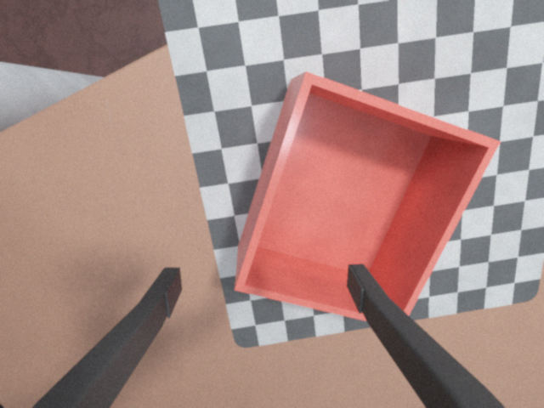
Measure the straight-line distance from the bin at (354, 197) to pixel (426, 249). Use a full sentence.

The distance separating the bin at (354, 197) and pixel (426, 249) is roughly 9.0 centimetres.

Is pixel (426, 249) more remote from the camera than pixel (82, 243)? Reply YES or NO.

NO.

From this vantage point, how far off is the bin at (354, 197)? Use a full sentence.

In camera coordinates, the bin at (354, 197) has a depth of 34.5 centimetres.

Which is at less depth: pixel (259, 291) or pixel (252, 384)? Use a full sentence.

Of pixel (259, 291) and pixel (252, 384), the shallower in depth is pixel (259, 291).

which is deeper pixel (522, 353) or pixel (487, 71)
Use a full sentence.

In terms of distance to the camera, between pixel (522, 353) and pixel (487, 71) the larger belongs to pixel (522, 353).

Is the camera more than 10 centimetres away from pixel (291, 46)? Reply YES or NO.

YES.

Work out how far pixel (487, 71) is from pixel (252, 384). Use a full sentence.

Measured in 3D, the distance from pixel (487, 71) to pixel (252, 384) is 45.9 centimetres.

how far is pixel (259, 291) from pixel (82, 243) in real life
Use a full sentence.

Pixel (82, 243) and pixel (259, 291) sit about 21.0 centimetres from each other.

